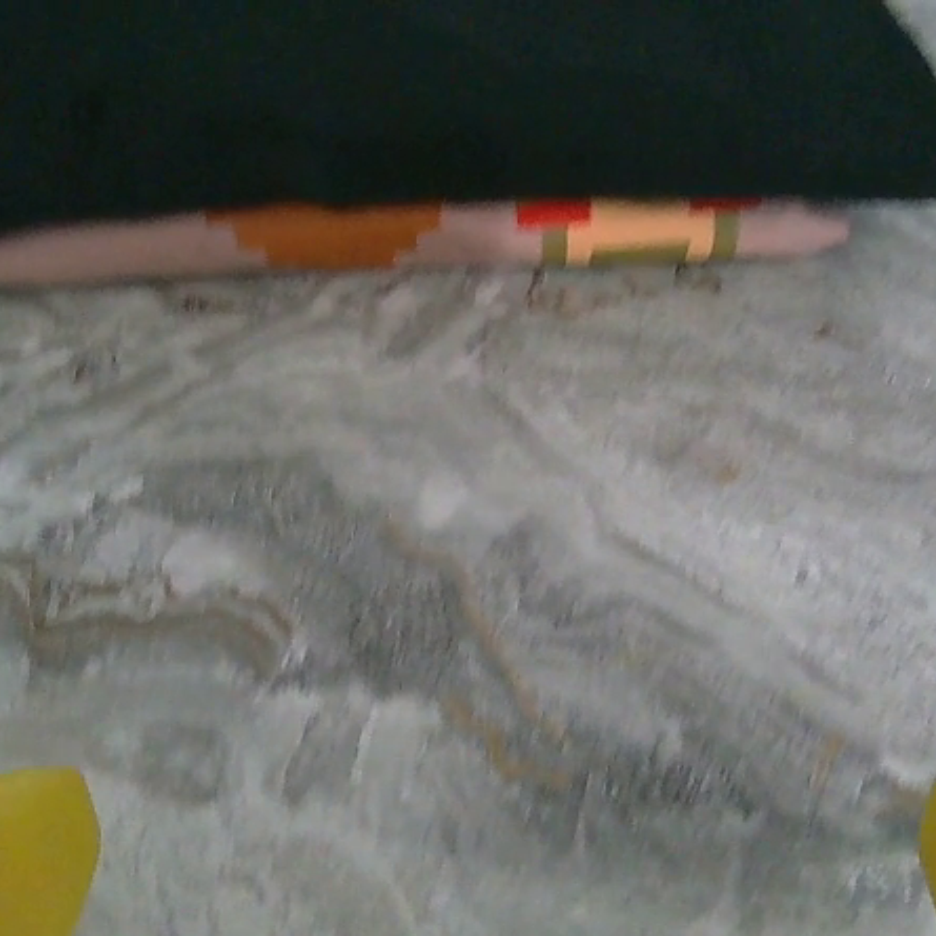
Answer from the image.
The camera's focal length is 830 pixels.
(1) Which side would I find the black fabric at (13, 114) on relative to my fingers, left or right?
Solution: left
(2) How far should I advance the hand so its fingertips are level with the black fabric at (13, 114), in meters? Round it.
Solution: 0.16 m
(3) Please tell me how far I should go up or down in the end effector's frame to center on the black fabric at (13, 114). (in meters) Round it.
Solution: up 0.07 m
